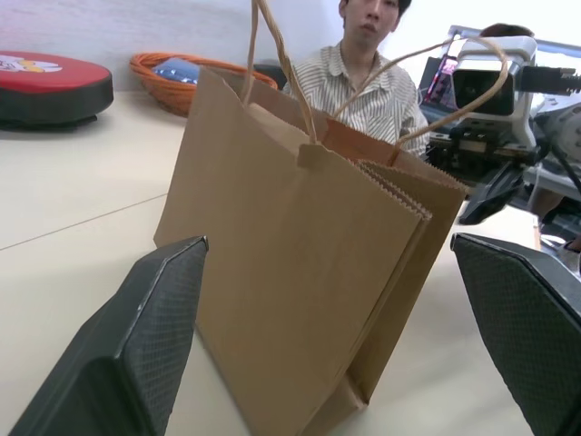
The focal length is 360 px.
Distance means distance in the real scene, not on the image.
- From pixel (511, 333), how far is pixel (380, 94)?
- 97.4 cm.
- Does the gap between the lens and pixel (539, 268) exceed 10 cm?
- No.
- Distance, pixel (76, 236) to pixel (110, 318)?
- 30.0 cm.
